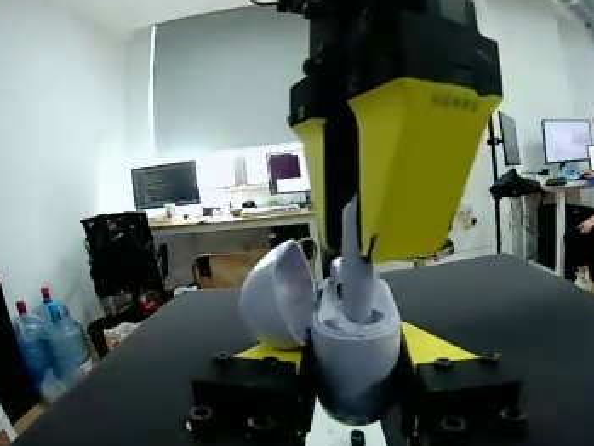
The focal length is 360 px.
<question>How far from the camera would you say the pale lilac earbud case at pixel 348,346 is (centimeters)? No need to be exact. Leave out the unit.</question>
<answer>8</answer>
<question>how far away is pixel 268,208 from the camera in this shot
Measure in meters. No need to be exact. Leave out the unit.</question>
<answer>2.48</answer>
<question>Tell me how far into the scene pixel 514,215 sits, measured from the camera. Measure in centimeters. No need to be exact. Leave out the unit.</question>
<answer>249</answer>
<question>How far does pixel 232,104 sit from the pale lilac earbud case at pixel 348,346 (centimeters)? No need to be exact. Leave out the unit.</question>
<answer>298</answer>
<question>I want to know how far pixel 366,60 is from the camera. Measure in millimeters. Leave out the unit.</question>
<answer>63</answer>
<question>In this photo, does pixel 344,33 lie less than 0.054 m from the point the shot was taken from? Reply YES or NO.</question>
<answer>NO</answer>
